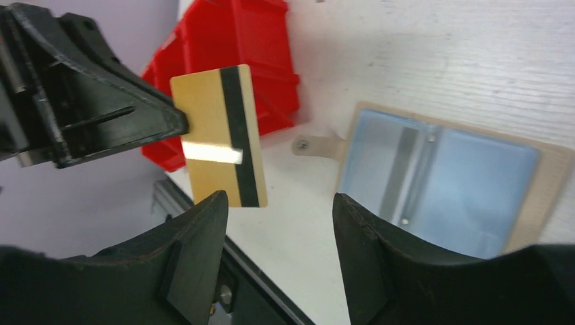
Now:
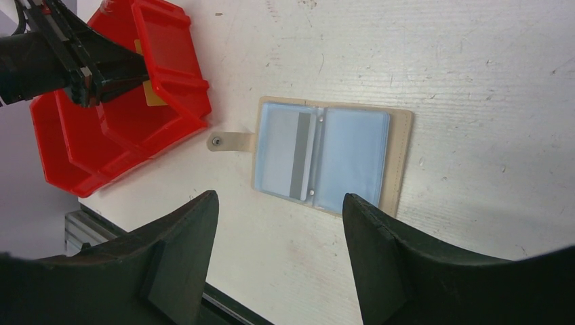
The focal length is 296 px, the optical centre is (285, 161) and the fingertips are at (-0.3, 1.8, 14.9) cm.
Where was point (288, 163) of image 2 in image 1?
[381, 183]
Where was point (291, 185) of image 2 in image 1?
[382, 207]
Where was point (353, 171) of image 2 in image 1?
[467, 210]
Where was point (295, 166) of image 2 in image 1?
[389, 187]
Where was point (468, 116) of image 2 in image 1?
out of view
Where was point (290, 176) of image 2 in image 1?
[381, 196]
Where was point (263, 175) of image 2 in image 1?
[348, 188]
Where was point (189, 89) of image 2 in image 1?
[277, 83]
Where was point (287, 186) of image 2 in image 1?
[376, 207]
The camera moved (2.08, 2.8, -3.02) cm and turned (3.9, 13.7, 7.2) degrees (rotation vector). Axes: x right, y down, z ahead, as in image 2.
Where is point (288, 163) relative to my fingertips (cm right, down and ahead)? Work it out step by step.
Same point in image 1: (381, 183)
Lens distortion: small
Corrected for the turn = (381, 183) rotated by (-3.9, -13.7, -7.2) degrees = (311, 194)
Parallax in y = 194 - 163 = 31 px
Pixels from centre = 194 - 161 = 33 px
Depth = (focal length * move down - pixels from centre * move ahead) / parallax = (296 * 2.8 - 33 * (-3.02)) / 31 = (828.8 - (-99.66)) / 31 = 928.46 / 31 = 30.0 cm
Right of the camera = (x - centre x) * depth / focal length = (288 - 285) * 30.0 / 296 = 0.3 cm
Down from the camera = (y - centre y) * depth / focal length = (163 - 161) * 30.0 / 296 = 0.2 cm
Offset = (right, down, depth) - fingertips = (0.3, 0.2, 30.0) - (-0.3, 1.8, 14.9) = (0.6, -1.6, 15.1) cm
Between the fingers? no
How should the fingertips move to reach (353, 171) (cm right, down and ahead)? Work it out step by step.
Same point in image 1: (467, 210)
Lens distortion: small
Corrected for the turn = (467, 210) rotated by (-3.9, -13.7, -7.2) degrees = (387, 208)
Parallax in y = 208 - 171 = 37 px
Pixels from centre = 208 - 161 = 47 px
Depth = (focal length * move down - pixels from centre * move ahead) / parallax = (296 * 2.8 - 47 * (-3.02)) / 37 = (828.8 - (-141.94)) / 37 = 970.74 / 37 = 26.2 cm
Right of the camera = (x - centre x) * depth / focal length = (353 - 285) * 26.2 / 296 = 6.0 cm
Down from the camera = (y - centre y) * depth / focal length = (171 - 161) * 26.2 / 296 = 0.9 cm
Offset = (right, down, depth) - fingertips = (6.0, 0.9, 26.2) - (-0.3, 1.8, 14.9) = (6.3, -0.9, 11.3) cm
Between the fingers? no
